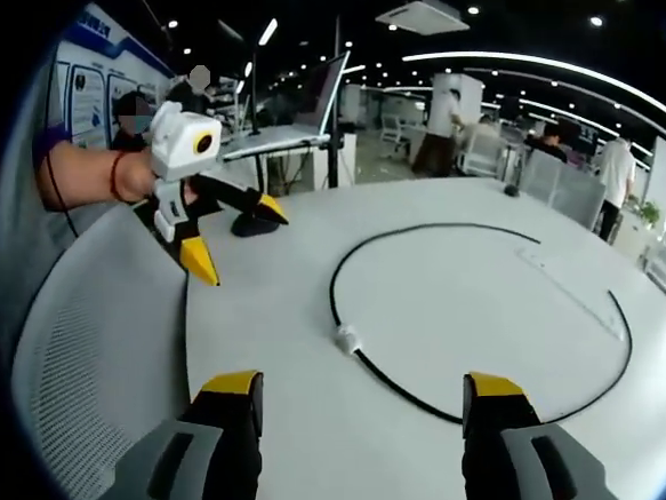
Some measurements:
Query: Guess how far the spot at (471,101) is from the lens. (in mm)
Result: 3947 millimetres, roughly.
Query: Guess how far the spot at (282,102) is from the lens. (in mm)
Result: 4457 millimetres, roughly.
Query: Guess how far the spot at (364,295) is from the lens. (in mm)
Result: 309 millimetres, roughly.
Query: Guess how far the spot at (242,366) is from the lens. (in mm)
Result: 219 millimetres, roughly.
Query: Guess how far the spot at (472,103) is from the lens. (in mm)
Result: 3970 millimetres, roughly.
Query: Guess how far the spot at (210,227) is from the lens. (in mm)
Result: 486 millimetres, roughly.
